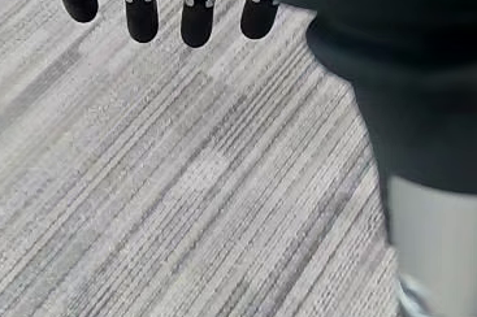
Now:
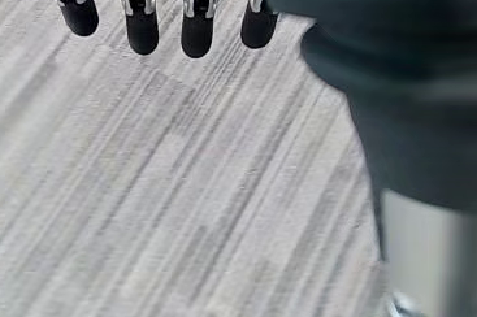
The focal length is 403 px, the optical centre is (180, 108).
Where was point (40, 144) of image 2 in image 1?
[45, 145]
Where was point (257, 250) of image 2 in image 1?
out of view
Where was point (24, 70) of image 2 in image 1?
[41, 57]
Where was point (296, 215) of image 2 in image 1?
[380, 282]
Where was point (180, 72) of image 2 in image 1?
[227, 73]
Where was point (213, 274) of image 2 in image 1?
out of view
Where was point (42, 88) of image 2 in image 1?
[58, 79]
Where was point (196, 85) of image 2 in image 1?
[248, 90]
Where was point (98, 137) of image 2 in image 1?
[116, 143]
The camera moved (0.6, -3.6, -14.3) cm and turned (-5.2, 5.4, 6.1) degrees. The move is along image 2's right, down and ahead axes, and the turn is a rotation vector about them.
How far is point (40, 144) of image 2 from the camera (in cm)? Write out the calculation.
In image 1: (45, 145)
Lens distortion: small
With the camera's turn undone = (45, 145) rotated by (5.2, -5.4, -6.1) degrees = (5, 126)
Disparity in x = 5 - 40 = -35 px
Pixels from centre = 5 - 180 = -175 px
Depth = (focal length · move right - pixels from centre · move ahead) / disparity = (403 · 0.6 - (-175) · (-14.3)) / (-35) = (241.8 - 2502.5) / (-35) = -2260.7 / (-35) = 64.6 cm
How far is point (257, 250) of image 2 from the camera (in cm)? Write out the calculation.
In image 1: out of view, so can't triangulate
Depth ≈ 54.3 cm
